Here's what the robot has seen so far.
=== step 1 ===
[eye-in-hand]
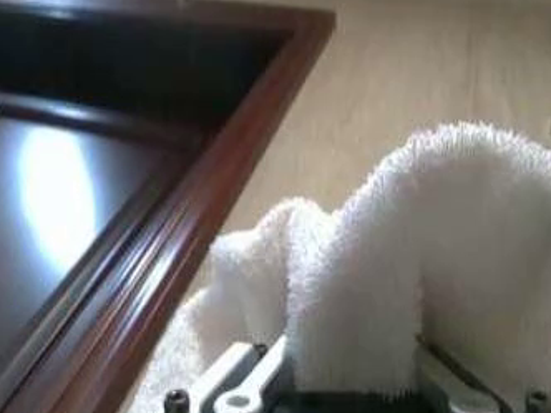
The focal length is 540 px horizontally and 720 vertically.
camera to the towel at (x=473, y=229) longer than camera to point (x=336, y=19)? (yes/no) no
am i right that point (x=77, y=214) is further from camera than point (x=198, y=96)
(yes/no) no
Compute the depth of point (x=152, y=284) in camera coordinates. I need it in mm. about 520 mm
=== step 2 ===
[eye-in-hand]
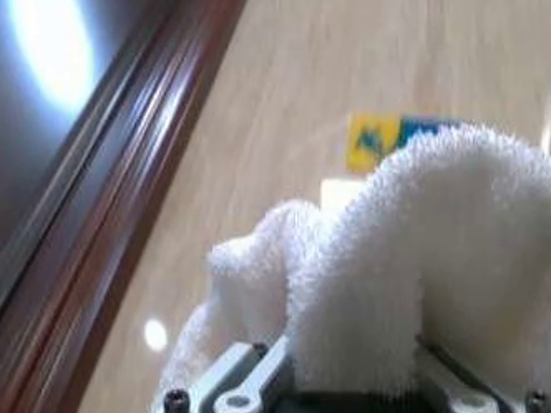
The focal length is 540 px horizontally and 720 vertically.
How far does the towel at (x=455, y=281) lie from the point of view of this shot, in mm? about 156 mm
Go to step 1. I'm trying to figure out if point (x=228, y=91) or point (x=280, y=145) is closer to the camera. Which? point (x=280, y=145)
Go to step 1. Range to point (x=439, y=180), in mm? about 147 mm
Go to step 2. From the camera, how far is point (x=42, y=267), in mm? about 629 mm
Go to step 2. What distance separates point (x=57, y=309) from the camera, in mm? about 447 mm
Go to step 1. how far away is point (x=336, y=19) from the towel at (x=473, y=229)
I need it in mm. about 926 mm
